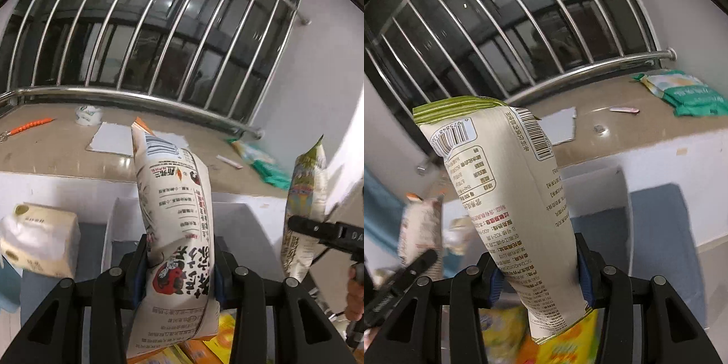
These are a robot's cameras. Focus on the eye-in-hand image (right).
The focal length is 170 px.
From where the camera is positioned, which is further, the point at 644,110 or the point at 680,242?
the point at 644,110

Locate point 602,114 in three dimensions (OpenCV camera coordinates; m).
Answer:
(0.151, -0.181, 0.420)

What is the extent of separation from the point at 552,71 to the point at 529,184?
2.253ft

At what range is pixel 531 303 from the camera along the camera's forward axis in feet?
0.28

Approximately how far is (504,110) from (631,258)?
0.29 metres

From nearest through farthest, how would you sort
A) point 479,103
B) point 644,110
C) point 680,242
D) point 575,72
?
1. point 479,103
2. point 680,242
3. point 644,110
4. point 575,72

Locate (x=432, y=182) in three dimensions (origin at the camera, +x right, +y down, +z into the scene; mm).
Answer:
(-546, -6, 704)

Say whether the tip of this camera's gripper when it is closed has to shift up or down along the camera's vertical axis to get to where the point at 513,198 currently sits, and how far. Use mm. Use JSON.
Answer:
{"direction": "up", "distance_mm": 37}

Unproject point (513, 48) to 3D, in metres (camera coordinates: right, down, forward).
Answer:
(-0.117, -0.510, 0.499)

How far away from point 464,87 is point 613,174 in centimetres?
74.8

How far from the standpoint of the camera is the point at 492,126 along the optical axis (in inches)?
2.95

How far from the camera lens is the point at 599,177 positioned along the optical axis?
11.54 inches

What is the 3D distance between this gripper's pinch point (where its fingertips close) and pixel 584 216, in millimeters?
259

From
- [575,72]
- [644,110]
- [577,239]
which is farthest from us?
[575,72]

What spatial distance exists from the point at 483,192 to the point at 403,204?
0.67m

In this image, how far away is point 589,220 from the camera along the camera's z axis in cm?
35.7

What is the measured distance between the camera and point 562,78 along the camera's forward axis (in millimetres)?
575

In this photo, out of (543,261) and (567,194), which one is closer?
(543,261)

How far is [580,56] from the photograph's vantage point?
0.53m

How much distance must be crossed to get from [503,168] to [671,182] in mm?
399

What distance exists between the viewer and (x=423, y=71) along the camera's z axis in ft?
1.84

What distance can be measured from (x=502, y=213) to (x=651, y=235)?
0.31 metres

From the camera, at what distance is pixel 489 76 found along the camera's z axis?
623mm

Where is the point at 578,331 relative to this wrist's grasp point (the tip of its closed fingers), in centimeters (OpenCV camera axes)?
(5.6, 18.0, 5.8)

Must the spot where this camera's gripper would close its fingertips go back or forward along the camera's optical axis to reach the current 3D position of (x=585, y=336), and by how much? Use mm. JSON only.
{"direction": "forward", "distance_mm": 48}

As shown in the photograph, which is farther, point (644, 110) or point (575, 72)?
point (575, 72)

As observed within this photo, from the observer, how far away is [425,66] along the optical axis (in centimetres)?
54.3
